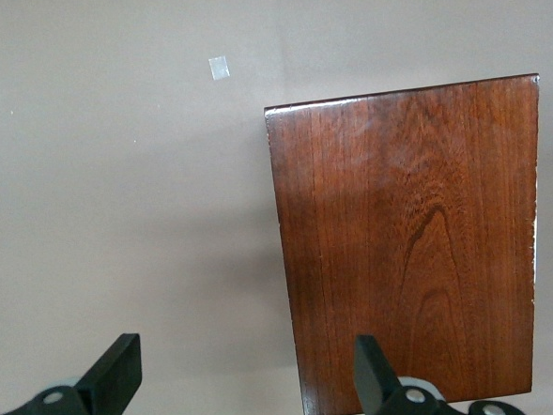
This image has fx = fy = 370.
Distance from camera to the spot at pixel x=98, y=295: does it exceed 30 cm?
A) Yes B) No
A)
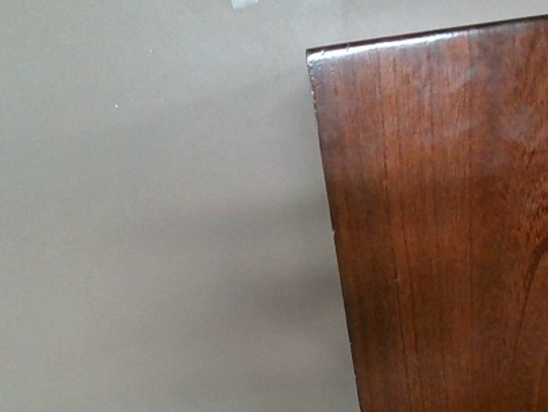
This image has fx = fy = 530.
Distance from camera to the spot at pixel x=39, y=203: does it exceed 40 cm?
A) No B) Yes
B)
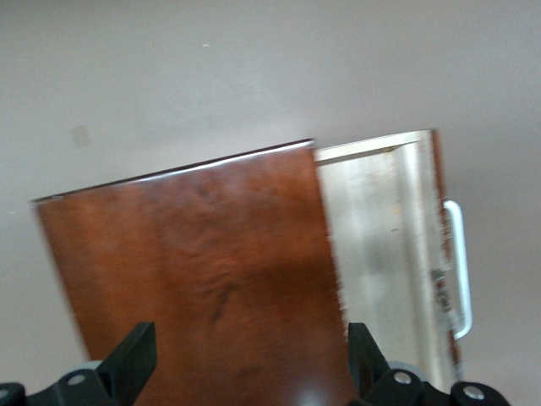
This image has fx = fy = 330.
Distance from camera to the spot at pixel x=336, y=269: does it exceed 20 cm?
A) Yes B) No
A)
